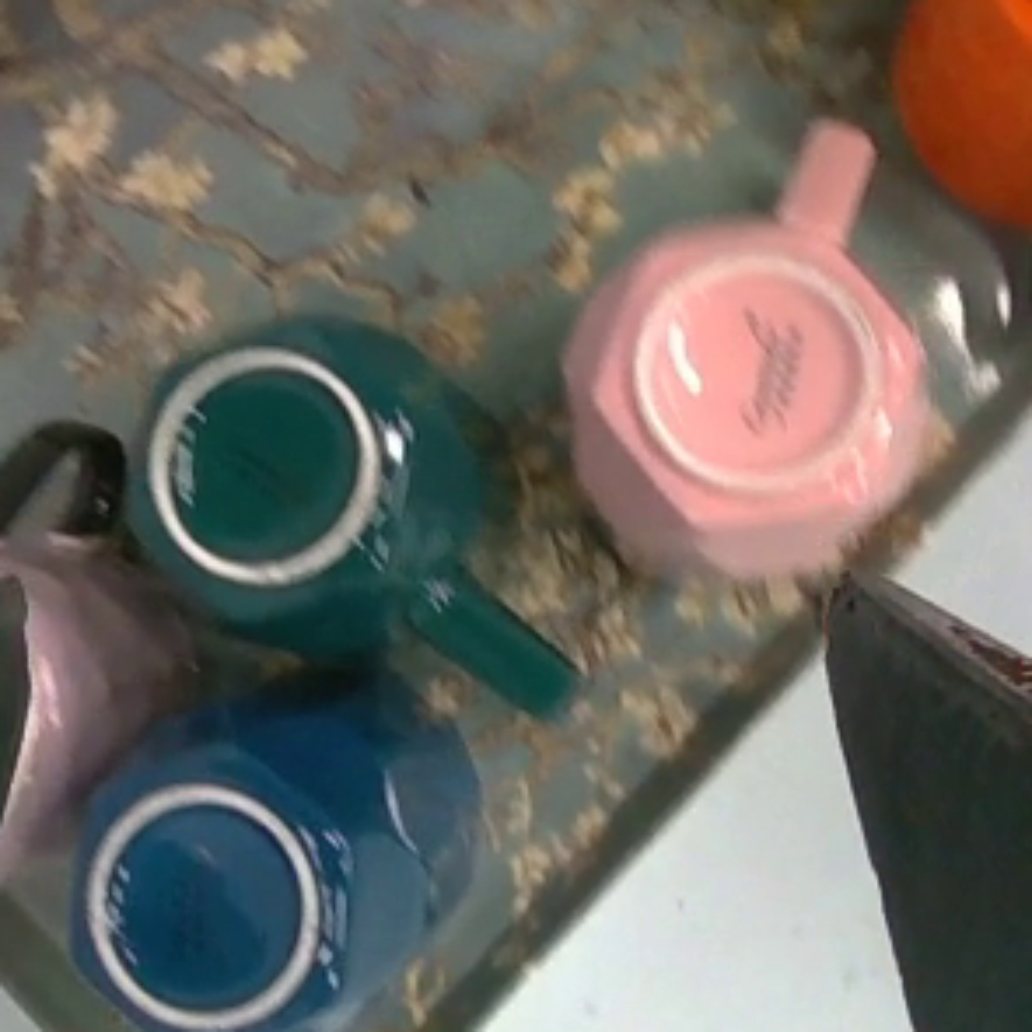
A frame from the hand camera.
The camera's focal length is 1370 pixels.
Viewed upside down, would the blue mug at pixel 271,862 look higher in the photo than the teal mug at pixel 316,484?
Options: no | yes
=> yes
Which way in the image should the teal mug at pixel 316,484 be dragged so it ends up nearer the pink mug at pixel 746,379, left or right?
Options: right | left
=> right
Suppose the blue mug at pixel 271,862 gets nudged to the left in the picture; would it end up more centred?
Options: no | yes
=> no
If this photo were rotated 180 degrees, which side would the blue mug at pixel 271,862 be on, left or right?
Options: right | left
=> right
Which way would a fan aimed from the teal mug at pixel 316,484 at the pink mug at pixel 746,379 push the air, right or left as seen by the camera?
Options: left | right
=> right
